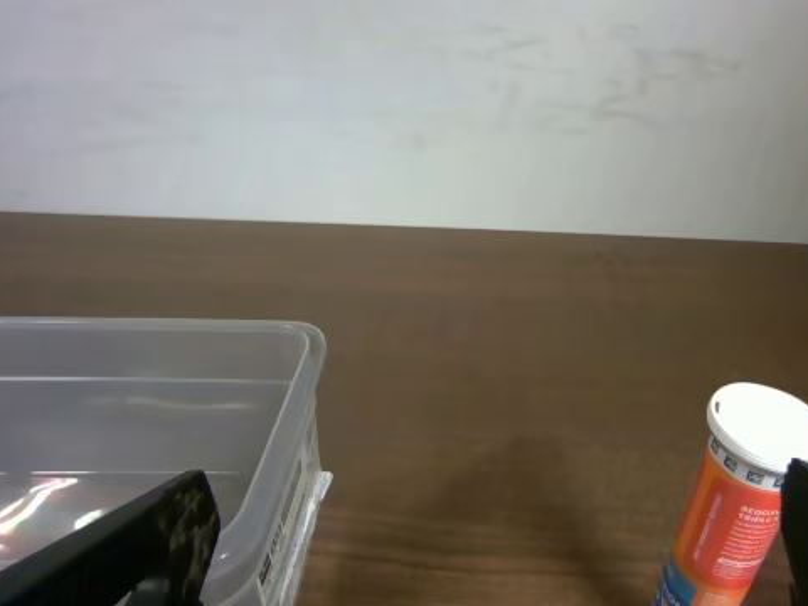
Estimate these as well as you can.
What is the current distance between the fingertips and the white cap at (771, 425)? I need it in centimetres.
Answer: 10.7 cm
